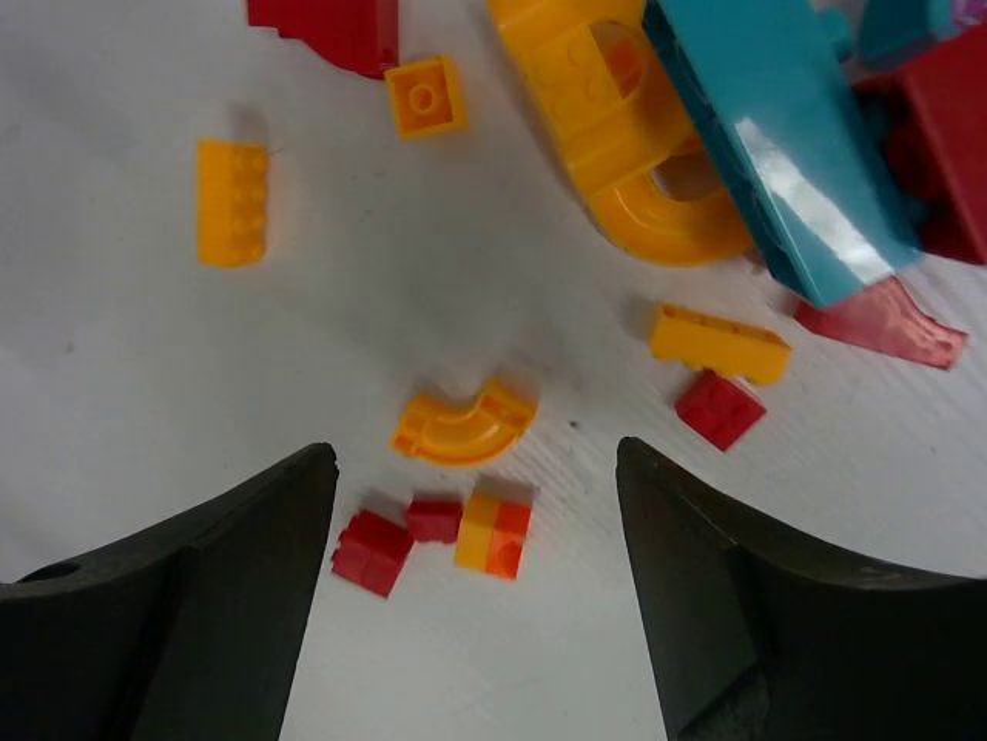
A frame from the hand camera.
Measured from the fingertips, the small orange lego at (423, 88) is 8.8 cm away.
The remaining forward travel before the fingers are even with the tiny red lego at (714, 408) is 1.3 cm.
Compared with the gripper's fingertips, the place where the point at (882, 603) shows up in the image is lower.
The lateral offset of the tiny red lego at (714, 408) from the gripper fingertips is 6.1 cm to the right.
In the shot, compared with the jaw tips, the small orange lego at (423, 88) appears higher.
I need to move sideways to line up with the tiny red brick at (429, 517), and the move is 1.5 cm to the left.
